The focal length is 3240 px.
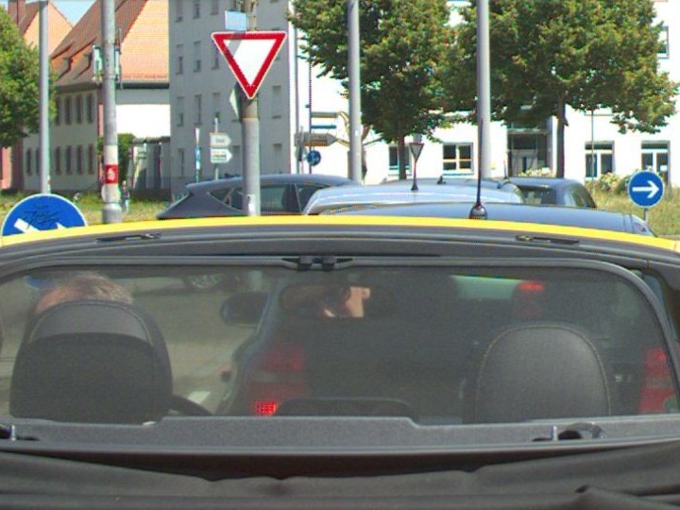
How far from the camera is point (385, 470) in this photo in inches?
166

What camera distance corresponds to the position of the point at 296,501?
376cm

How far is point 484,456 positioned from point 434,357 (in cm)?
16

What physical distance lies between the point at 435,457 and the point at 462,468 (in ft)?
0.14

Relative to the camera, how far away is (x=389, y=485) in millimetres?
3858

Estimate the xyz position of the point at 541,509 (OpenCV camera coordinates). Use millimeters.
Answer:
(238, 299, 3817)

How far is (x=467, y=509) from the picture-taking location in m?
3.78

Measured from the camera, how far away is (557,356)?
466 centimetres

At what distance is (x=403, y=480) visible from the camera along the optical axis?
385cm

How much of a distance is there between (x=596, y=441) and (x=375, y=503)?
94 centimetres

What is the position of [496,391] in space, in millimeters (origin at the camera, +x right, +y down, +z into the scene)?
(224, 195, 4641)

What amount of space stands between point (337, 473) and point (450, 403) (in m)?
0.87

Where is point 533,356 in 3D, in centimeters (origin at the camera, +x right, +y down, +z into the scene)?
(28, 15, 466)

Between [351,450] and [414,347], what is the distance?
0.17 meters

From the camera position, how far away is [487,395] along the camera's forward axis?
465cm

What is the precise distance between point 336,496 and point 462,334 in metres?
0.92

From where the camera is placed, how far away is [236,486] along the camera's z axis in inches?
151

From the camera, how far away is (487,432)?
15.3ft
